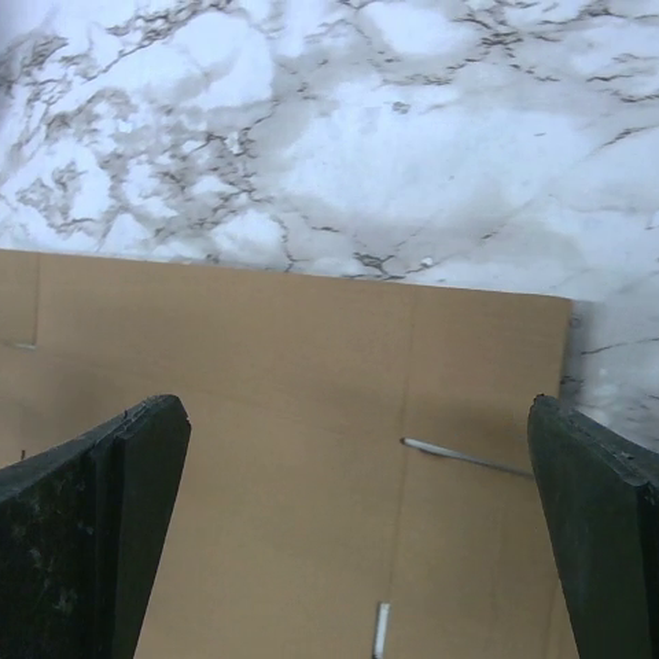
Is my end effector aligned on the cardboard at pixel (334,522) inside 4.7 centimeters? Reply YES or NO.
NO.
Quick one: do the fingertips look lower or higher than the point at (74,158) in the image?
Lower.
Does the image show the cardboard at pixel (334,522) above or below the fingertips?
Below.
